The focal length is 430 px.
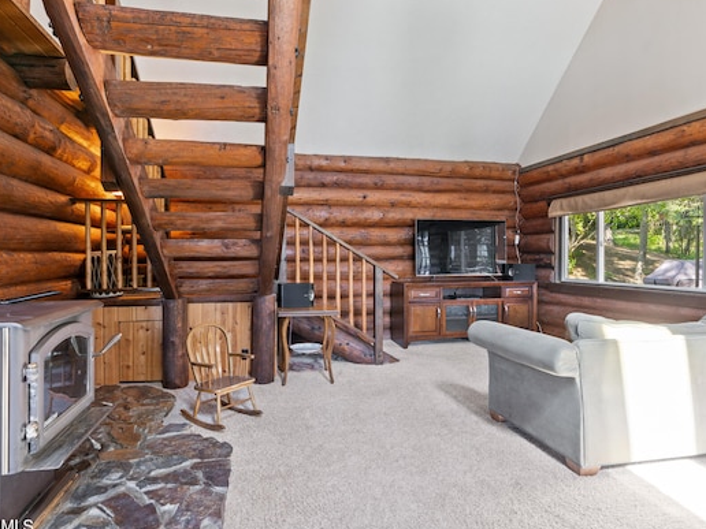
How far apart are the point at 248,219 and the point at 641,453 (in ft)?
9.36

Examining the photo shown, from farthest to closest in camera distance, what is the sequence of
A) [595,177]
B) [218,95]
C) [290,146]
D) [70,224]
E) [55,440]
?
[595,177] > [70,224] > [290,146] > [218,95] > [55,440]

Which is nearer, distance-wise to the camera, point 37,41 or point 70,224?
point 37,41

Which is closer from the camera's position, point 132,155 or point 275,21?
point 275,21

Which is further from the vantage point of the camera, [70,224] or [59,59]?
[70,224]

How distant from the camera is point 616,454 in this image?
243cm

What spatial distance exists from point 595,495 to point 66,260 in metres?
4.20

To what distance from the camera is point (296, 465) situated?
95.6 inches

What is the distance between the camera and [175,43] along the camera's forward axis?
195cm

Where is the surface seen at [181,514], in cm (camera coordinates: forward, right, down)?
(192, -78, 113)

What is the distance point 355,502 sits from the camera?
207 cm

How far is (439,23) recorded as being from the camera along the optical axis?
15.8 feet

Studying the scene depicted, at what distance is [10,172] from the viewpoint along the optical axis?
2694 millimetres

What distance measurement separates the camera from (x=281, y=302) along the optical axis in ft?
14.2

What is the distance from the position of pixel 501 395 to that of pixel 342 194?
141 inches

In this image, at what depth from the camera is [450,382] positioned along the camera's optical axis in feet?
13.2

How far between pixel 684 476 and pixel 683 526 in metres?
0.57

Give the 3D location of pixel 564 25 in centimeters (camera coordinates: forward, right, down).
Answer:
(512, 243, -277)

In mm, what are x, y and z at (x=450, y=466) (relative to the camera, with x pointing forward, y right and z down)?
(2431, 534, 1116)

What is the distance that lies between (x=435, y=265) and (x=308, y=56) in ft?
10.2

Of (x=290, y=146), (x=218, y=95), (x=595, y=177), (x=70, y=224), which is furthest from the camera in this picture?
(x=595, y=177)

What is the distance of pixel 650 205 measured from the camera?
16.1 ft

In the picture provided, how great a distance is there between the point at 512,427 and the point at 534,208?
165 inches
